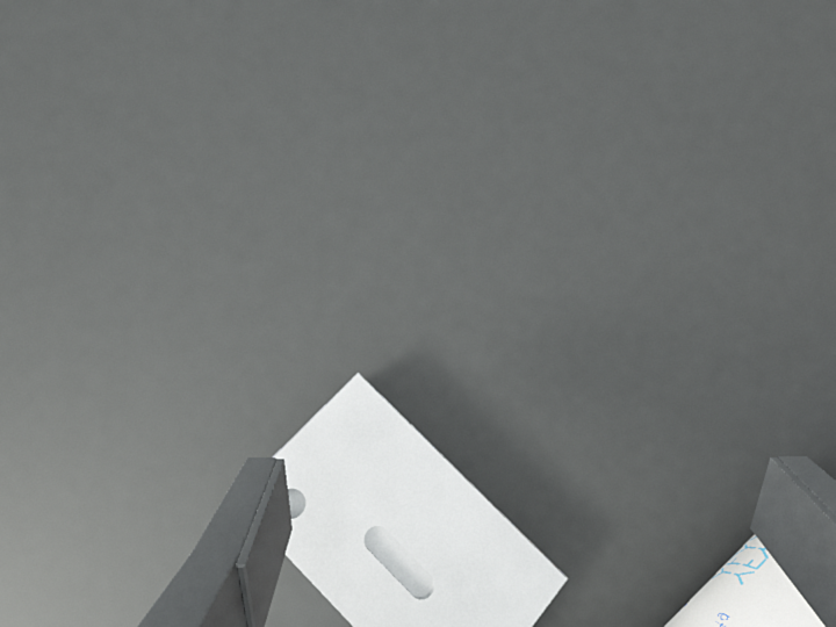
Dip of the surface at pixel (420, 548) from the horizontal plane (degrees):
0°
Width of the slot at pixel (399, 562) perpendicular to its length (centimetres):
0.8 centimetres
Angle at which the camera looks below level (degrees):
72°
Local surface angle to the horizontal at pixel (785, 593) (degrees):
56°
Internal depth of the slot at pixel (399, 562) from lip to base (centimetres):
0.4 centimetres
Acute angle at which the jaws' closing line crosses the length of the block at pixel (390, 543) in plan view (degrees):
44°
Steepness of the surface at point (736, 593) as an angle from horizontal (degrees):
77°
